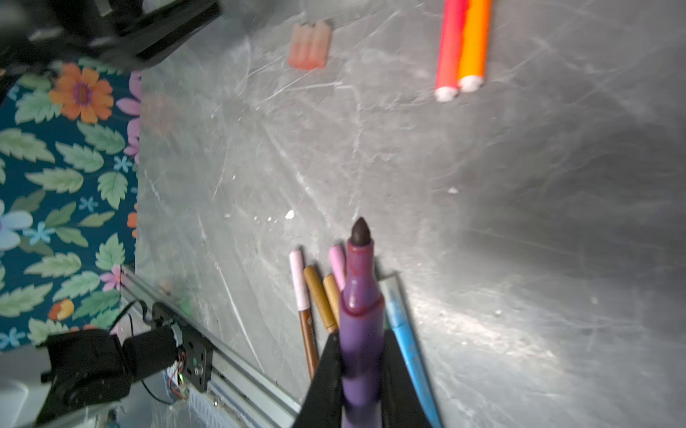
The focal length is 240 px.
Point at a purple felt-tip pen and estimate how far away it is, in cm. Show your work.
Location: (360, 305)
Endpoints: (340, 322), (383, 322)
Size in pixels = 383 - 340 = 43 px
True size ≈ 1.3 cm
Depth = focal length × true size / size in pixels = 240 × 1.3 / 43 = 7.3 cm
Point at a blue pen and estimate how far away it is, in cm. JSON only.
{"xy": [396, 312], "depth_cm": 19.4}
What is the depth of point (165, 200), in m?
0.453
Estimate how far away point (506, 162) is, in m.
0.163
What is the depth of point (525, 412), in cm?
15.8
